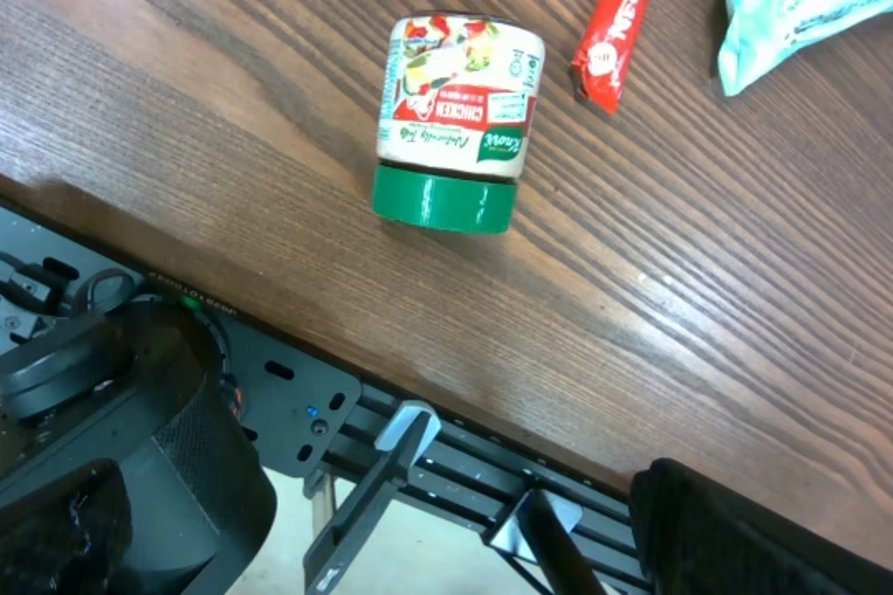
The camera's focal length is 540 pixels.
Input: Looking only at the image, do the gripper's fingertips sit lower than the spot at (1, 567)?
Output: no
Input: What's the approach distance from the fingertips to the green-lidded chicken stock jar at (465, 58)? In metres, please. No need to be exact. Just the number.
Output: 0.16
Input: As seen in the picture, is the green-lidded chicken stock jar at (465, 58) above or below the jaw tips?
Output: above
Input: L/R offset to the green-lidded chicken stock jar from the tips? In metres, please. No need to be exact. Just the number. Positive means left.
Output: -0.03
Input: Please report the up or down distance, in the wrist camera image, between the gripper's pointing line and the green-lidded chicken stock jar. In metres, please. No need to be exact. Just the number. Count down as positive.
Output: -0.06
